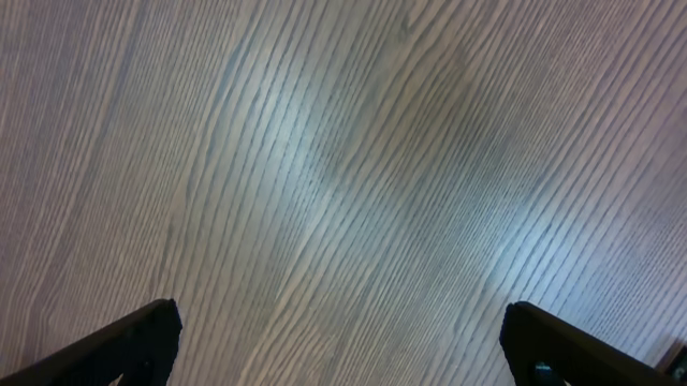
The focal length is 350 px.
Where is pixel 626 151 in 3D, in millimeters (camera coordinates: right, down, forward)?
(244, -34, 294)

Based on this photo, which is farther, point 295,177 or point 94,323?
point 94,323

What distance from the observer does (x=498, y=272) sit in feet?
1.05

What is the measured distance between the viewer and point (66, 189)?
0.33m

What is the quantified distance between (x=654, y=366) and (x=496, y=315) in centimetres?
16.0

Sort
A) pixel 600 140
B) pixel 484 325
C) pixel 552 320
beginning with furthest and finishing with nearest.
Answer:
pixel 484 325, pixel 600 140, pixel 552 320

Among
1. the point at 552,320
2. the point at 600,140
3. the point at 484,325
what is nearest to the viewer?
the point at 552,320

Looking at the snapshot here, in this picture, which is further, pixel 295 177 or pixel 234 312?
pixel 234 312

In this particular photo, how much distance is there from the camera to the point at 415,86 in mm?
292

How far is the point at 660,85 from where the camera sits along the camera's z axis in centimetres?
28.3

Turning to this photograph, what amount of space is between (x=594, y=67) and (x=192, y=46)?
33.4 cm

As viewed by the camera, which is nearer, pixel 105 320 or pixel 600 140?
pixel 600 140

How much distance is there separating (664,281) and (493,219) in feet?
0.56

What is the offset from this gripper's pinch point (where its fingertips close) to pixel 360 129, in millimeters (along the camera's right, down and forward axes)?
(17, -89, 206)

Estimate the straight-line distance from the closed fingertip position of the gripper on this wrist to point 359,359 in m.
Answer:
0.28

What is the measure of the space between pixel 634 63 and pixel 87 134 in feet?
1.55

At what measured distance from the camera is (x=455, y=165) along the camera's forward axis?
0.996 feet

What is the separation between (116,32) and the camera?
29.4 cm

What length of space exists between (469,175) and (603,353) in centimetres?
25.4

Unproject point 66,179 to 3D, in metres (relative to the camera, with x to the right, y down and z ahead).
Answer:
(-0.257, -0.011, 0.323)

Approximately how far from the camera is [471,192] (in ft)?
1.01

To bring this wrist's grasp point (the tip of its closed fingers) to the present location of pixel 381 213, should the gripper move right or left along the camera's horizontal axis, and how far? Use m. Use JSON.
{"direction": "right", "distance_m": 0.037}

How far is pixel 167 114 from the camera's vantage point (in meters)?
0.31

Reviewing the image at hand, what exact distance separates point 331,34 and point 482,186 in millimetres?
183

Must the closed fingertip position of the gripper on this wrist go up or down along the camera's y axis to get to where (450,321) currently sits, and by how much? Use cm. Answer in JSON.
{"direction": "down", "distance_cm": 9.0}

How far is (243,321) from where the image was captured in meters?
0.34

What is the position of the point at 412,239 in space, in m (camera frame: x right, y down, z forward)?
(0.066, 0.044, 0.319)
